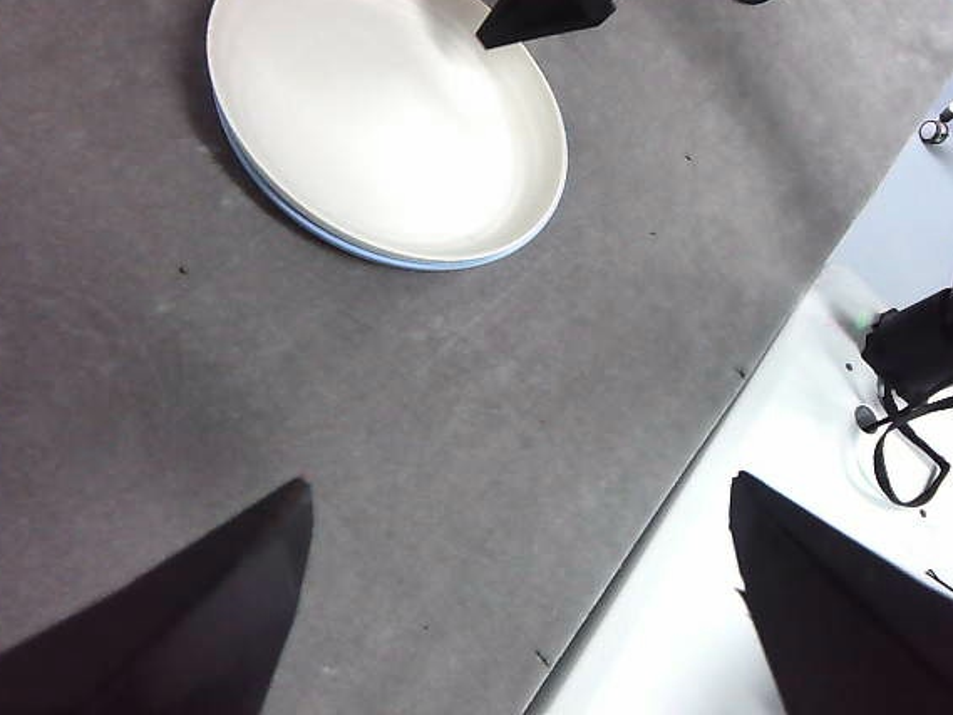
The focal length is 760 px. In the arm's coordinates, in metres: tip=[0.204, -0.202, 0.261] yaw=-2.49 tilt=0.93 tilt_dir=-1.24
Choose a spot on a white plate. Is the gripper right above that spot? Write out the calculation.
White plate: pixel (412, 141)
Going straight down, the gripper lands at: (307, 647)
Offset right in the image: about 0.022 m
Offset up in the image: about 0.269 m
Image right, in the arm's axes = (cos(yaw), sin(yaw)) = (cos(-2.49), sin(-2.49)) = (-0.795, -0.606)
Image up, in the arm's axes = (-sin(yaw), cos(yaw)) = (0.606, -0.795)
Move = offset right * image right + offset up * image up = 0.022 * (-0.795, -0.606) + 0.269 * (0.606, -0.795) = (0.146, -0.227) m
Target = tip + move = (0.204, -0.202) + (0.146, -0.227) = (0.350, -0.429) m
Length of the move = sqrt(0.146^2 + (-0.227)^2) = 0.270 m
Lined up (within 0.02 m)? 0.270 >= 0.02, so no
